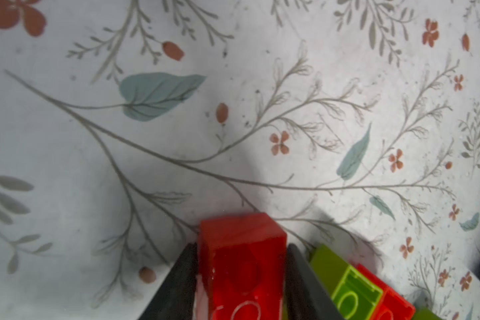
**Question:** Does the red lego at x=393, y=313 lie closer than 0.06 m to the tips of the claw?
**Answer:** No.

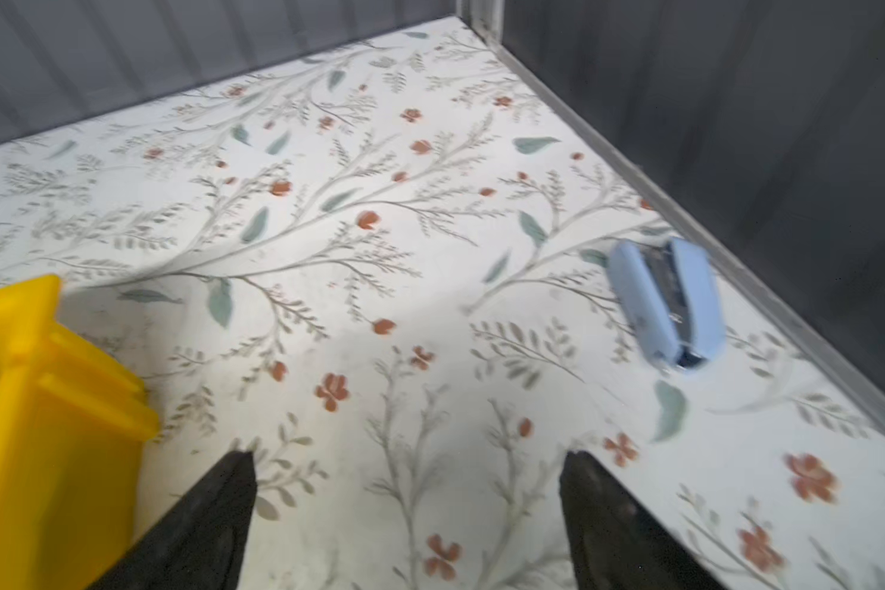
**Question:** Does the yellow bin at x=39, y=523 lie closer than 0.082 m to the tips of the claw?
**Answer:** No.

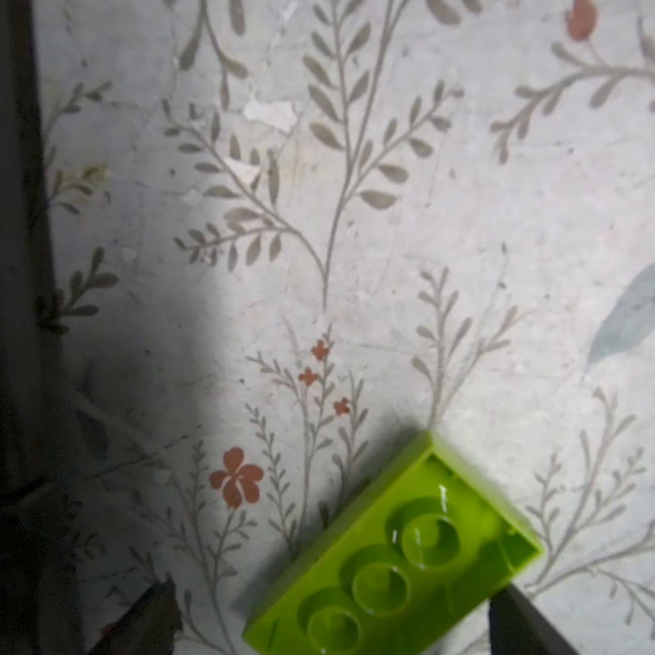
**Question:** Does the green lego at x=428, y=542 lie closer than 0.04 m to the tips of the claw?
**Answer:** Yes.

